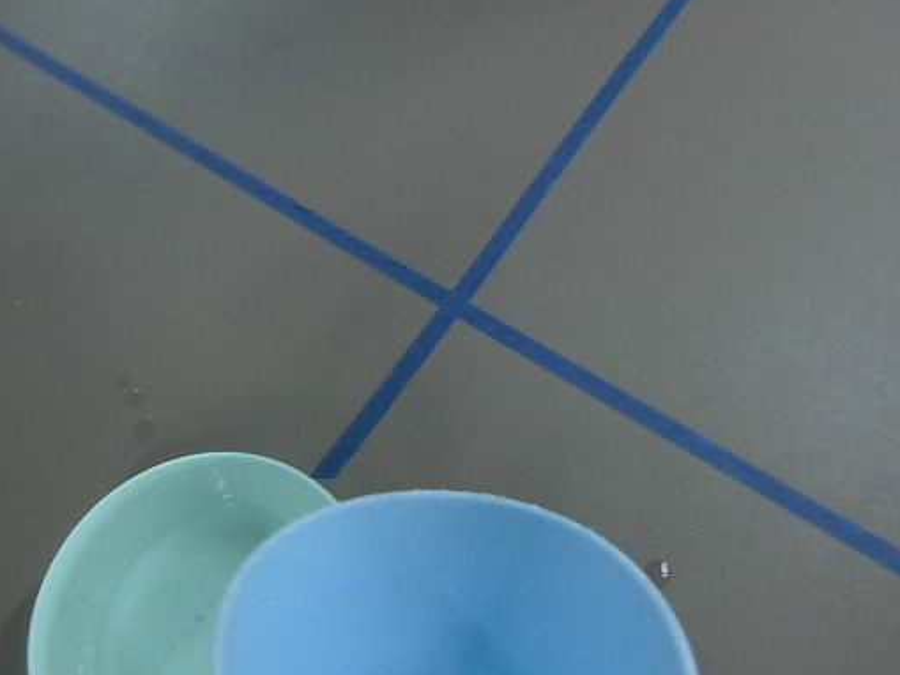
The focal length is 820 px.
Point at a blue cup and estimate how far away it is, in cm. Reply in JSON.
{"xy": [421, 617], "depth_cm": 16.1}
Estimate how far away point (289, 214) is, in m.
0.41
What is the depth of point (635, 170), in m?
0.42
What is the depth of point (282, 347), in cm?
37.8
